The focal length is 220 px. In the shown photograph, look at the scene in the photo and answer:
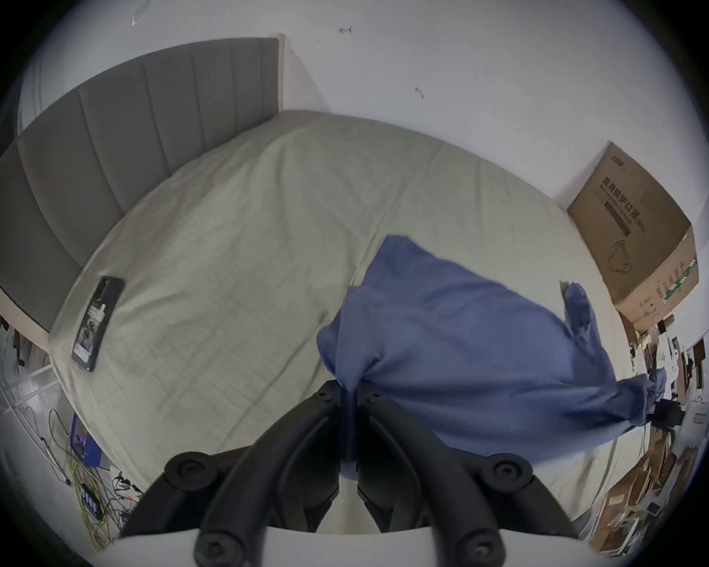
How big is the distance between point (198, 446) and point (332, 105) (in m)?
1.122

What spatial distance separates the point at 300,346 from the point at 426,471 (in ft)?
0.649

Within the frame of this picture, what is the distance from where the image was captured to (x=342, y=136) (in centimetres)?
57.2

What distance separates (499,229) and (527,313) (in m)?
0.226

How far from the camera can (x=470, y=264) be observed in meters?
0.333

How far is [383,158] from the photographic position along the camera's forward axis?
19.99 inches

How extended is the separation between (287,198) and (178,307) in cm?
24.9

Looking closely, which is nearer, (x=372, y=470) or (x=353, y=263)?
(x=372, y=470)

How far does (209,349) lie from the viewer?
20.2 centimetres

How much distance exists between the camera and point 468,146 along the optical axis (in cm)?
74.9

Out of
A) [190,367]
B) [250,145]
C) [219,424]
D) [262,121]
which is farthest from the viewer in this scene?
[262,121]

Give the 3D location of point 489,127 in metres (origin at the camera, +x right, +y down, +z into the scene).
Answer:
(0.564, -0.650, 0.650)

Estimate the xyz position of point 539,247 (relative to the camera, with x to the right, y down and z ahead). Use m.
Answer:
(0.471, -0.094, 0.426)

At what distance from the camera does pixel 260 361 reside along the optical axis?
0.207 m

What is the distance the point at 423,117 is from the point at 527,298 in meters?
0.815

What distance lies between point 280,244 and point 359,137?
0.502 meters

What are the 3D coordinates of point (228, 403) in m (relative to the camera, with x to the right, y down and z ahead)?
(-0.126, 0.121, 0.175)

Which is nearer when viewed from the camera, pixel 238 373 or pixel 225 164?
pixel 238 373

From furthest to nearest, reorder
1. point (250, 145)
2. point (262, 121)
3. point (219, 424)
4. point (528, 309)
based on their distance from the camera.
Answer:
point (262, 121), point (250, 145), point (528, 309), point (219, 424)

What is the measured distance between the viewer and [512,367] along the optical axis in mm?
226

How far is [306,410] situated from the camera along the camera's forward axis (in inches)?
2.98

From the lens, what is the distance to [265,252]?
0.937ft

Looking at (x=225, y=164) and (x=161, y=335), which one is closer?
(x=161, y=335)
